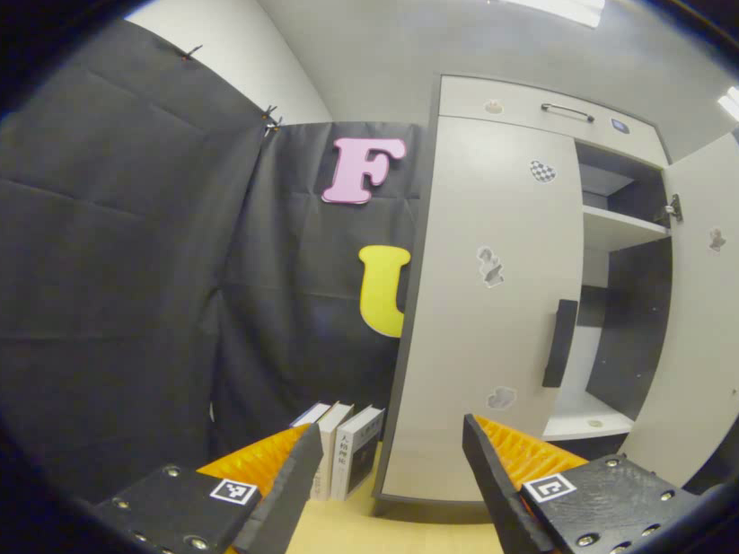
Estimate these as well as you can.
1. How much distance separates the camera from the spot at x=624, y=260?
The camera is 20.7 inches from the spot at x=624, y=260.
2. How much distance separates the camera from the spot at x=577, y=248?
The camera is 14.5 inches from the spot at x=577, y=248.
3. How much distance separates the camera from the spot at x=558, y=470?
The camera is 2.7 inches from the spot at x=558, y=470.
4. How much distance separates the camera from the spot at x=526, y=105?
The camera is 15.8 inches from the spot at x=526, y=105.
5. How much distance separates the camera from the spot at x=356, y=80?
The camera is 73.8 inches from the spot at x=356, y=80.
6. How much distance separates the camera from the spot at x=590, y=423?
The camera is 16.0 inches from the spot at x=590, y=423.
